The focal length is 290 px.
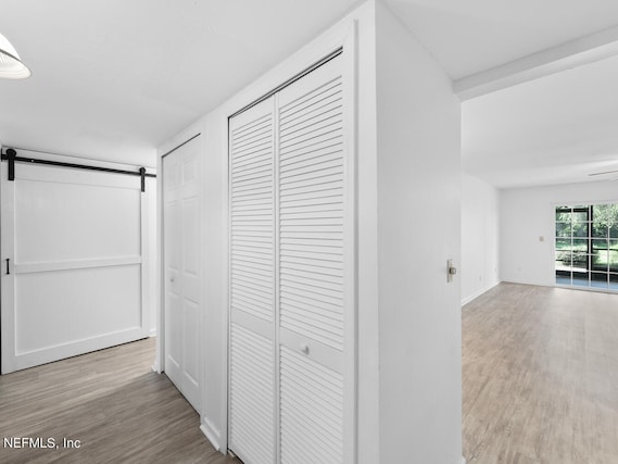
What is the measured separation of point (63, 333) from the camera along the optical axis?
3237 millimetres

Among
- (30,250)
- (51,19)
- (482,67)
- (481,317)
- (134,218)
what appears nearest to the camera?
(51,19)

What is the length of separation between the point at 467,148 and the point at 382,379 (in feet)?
10.9

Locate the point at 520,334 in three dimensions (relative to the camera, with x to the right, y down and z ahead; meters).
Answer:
(2.86, 1.38, 4.03)

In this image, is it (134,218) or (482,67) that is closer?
(482,67)

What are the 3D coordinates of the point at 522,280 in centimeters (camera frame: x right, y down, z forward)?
(535, 122, 745)

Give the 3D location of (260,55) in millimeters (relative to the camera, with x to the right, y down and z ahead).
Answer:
(-242, -867, 1450)

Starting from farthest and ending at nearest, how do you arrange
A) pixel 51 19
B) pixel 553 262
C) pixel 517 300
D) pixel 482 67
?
pixel 553 262 → pixel 517 300 → pixel 482 67 → pixel 51 19

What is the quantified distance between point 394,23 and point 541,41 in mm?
698

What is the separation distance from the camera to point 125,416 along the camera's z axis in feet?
7.46

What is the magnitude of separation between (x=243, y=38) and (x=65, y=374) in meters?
3.53

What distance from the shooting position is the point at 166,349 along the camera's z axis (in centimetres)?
296

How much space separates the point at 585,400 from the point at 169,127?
4172mm

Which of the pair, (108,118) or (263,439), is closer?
(263,439)

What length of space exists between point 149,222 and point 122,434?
8.26ft

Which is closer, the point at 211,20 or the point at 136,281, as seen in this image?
the point at 211,20

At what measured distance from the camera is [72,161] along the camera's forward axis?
10.8 ft

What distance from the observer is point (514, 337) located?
154 inches

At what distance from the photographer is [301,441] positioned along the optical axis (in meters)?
1.41

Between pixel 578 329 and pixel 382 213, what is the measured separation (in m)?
4.87

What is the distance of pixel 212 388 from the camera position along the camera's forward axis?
210cm

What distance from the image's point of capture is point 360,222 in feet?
3.74

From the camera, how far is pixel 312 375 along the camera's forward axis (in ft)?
4.48
